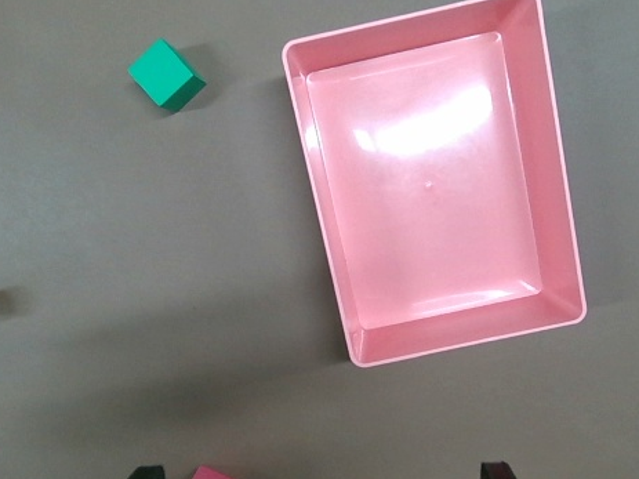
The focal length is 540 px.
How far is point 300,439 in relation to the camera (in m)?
0.65

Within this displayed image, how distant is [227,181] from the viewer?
0.62 metres

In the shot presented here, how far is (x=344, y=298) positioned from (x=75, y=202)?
1.102ft

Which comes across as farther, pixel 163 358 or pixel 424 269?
pixel 163 358

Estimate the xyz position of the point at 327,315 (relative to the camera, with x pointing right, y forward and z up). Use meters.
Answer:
(0.010, 0.630, -0.091)

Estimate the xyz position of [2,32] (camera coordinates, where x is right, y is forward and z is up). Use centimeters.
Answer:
(-34.5, 62.4, 22.4)

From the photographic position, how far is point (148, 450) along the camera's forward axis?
66.7 centimetres

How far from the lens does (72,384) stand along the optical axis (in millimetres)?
665

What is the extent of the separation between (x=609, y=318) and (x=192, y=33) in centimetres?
57.3

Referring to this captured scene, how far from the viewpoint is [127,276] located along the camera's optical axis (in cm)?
64.4

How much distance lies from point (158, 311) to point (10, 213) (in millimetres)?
202

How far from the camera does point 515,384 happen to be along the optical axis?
0.62m

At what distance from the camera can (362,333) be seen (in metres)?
0.61

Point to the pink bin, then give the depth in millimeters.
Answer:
[552,151], 505 millimeters

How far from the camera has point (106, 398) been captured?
663mm

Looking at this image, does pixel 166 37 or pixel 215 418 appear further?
pixel 215 418

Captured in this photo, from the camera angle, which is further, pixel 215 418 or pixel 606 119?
pixel 215 418

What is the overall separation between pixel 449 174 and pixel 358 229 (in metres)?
0.12
